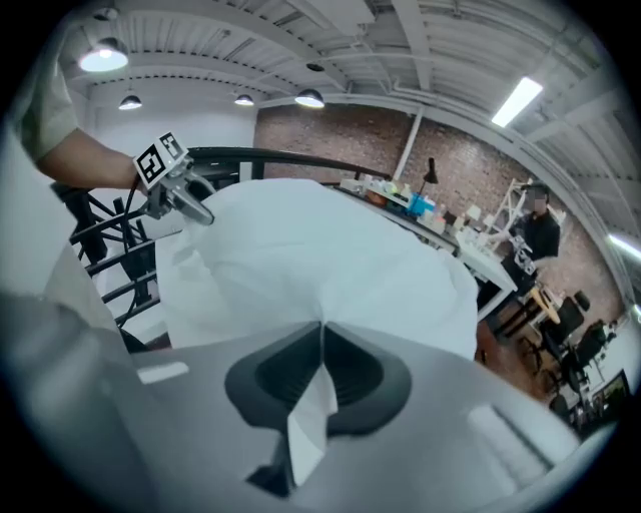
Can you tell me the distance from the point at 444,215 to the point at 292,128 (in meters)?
4.664

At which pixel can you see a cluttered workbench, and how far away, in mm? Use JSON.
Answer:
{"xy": [401, 205], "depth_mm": 1104}

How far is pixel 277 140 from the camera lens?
4.236m

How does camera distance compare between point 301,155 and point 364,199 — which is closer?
point 301,155

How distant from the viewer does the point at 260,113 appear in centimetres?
424.4

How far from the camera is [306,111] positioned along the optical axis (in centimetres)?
333.0

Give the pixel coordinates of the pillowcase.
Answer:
(322, 250)

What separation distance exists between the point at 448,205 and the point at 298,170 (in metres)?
3.937

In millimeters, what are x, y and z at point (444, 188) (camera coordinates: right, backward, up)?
(2337, -2322, 1152)

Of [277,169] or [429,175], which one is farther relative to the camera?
[277,169]

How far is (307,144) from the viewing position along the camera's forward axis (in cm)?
369.6

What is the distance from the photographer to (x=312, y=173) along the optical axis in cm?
394.9

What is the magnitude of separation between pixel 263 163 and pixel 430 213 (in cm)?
127.8

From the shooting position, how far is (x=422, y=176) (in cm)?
250.3

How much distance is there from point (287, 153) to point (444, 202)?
9.945ft

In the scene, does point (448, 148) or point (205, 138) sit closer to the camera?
point (448, 148)

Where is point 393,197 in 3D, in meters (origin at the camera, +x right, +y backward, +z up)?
(0.558, -1.101, 0.404)

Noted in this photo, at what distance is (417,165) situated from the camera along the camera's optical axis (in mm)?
2477

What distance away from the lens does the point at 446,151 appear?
2049 millimetres
